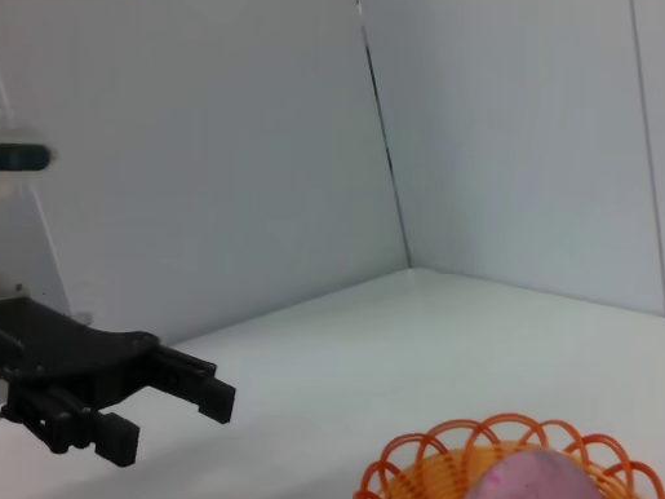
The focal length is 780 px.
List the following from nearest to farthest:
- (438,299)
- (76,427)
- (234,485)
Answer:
1. (76,427)
2. (234,485)
3. (438,299)

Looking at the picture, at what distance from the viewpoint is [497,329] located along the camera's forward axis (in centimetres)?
72.6

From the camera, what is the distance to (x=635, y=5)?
0.598 meters

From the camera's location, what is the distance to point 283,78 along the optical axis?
95.5 cm

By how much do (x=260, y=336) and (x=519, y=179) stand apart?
332 mm

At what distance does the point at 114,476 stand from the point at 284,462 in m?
0.138

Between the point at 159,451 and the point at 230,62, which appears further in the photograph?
the point at 230,62

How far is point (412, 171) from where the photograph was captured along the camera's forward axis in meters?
0.975

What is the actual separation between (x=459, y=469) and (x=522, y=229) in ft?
1.400

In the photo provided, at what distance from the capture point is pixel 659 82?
0.597 meters

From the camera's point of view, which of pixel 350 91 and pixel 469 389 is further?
pixel 350 91

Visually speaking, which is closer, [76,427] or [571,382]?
[76,427]

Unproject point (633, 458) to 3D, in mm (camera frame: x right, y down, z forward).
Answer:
(177, 123, 456)

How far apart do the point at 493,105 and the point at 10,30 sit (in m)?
0.506

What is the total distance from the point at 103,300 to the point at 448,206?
0.411 m

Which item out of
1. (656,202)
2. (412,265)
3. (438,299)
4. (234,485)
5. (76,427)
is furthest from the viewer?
(412,265)

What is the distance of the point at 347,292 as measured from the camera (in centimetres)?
98.0

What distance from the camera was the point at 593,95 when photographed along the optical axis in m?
0.664

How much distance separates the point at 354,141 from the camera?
1.001 m

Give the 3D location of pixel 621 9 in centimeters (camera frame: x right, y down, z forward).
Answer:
(22.6, -18.7, 61.1)

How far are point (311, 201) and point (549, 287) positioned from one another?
1.084ft

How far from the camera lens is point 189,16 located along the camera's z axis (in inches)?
35.58

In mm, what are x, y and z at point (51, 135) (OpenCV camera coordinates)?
(-302, -123, 859)
